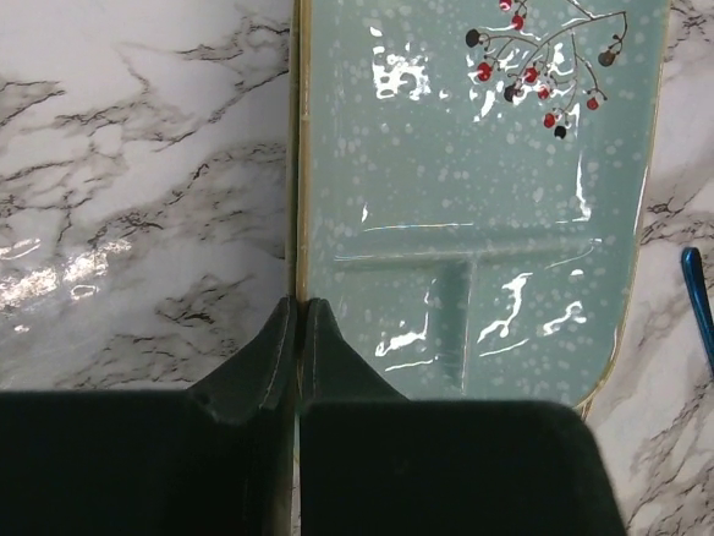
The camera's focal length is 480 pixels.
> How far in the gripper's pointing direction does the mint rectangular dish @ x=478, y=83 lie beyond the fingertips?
Approximately 94 millimetres
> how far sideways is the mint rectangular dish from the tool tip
68 millimetres to the right
